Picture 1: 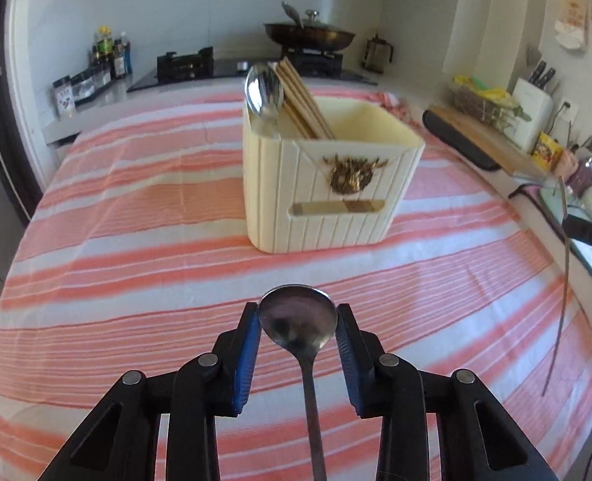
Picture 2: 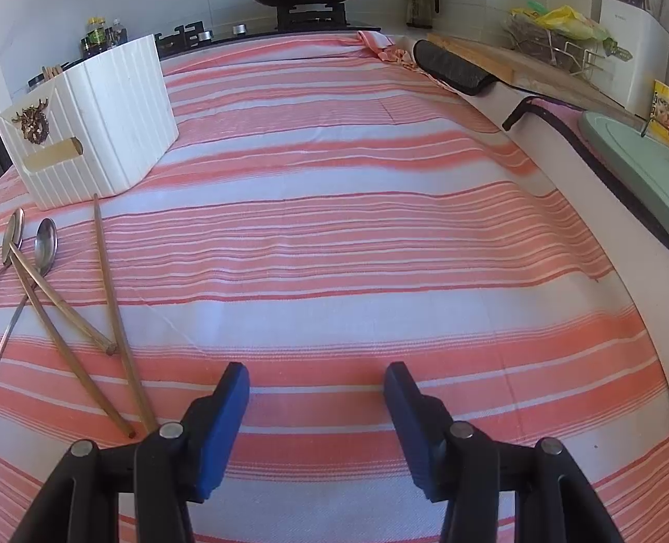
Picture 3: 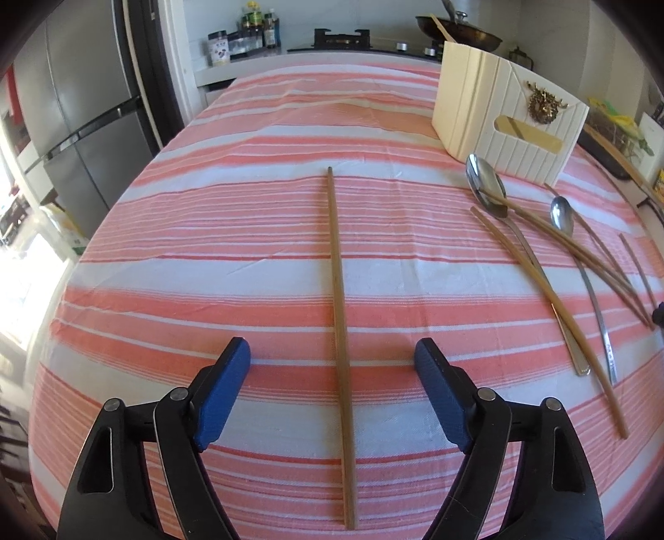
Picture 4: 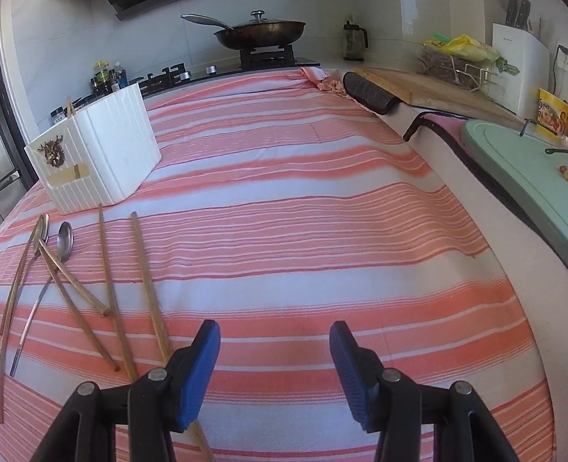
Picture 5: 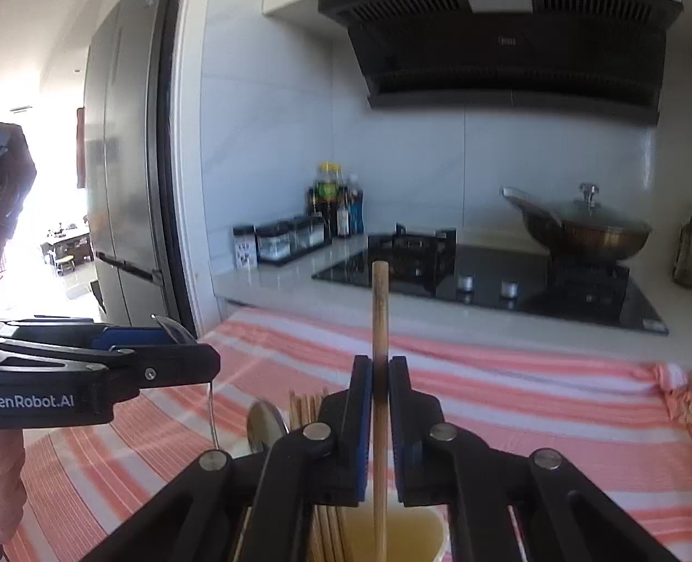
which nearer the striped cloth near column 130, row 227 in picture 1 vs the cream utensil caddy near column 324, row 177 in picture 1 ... The cream utensil caddy
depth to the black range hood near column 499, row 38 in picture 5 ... 0.636 m
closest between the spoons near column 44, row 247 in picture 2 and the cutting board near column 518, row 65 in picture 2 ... The spoons
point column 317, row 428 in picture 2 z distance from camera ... 0.110 m
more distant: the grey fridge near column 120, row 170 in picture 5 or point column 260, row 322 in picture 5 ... The grey fridge near column 120, row 170 in picture 5
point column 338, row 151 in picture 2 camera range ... 0.245 m
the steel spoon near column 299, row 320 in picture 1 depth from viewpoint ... 0.122 m
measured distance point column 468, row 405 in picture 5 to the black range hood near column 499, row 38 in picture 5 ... 0.856 m
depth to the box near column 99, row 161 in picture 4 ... 0.223 m
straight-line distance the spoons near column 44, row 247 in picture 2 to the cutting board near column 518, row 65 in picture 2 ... 0.500 m
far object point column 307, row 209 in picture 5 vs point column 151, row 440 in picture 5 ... Point column 307, row 209 in picture 5
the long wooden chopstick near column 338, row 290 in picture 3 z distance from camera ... 0.139 m
